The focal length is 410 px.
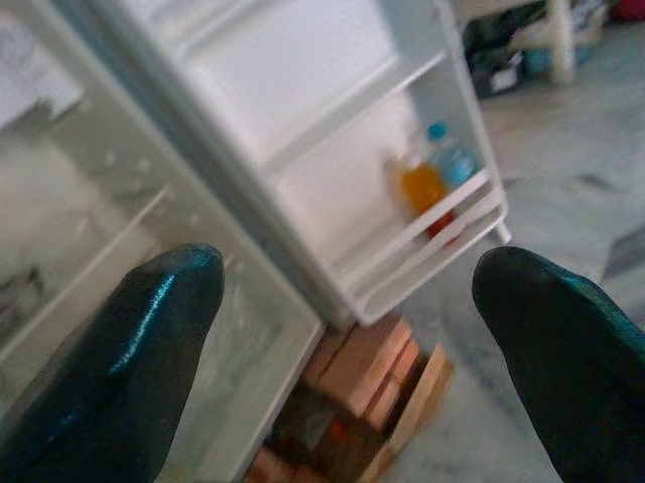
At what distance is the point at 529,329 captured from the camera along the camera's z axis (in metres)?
0.082

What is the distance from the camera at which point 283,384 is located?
2.554ft

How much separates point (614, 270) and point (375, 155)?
1.862 ft

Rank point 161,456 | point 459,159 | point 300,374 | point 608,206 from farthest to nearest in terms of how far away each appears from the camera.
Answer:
point 608,206 > point 300,374 > point 459,159 > point 161,456

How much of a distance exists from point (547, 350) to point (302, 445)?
928 mm

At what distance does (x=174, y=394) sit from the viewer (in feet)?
0.259

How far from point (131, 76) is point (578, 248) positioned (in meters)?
0.914

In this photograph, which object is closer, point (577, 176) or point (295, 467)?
point (295, 467)

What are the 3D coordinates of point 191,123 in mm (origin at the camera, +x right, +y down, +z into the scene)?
(-172, -152, 529)

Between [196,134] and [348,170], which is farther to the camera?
[348,170]

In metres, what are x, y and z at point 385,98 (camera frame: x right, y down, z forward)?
(0.086, -0.206, 0.591)

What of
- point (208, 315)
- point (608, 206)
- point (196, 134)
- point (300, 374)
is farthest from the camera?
point (608, 206)

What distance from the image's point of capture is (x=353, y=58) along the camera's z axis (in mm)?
599

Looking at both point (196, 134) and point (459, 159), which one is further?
point (459, 159)

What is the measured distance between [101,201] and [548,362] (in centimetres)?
77.3

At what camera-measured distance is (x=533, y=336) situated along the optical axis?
0.081 meters

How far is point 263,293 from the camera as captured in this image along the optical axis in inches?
31.69

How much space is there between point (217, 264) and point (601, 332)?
0.254 ft

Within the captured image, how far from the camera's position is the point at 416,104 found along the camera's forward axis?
662 mm

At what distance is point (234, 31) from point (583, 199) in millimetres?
872

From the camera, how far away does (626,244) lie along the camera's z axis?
85.6 centimetres

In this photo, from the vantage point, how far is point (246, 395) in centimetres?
79.7

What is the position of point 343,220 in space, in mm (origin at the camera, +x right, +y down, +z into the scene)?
(31, -35, 711)
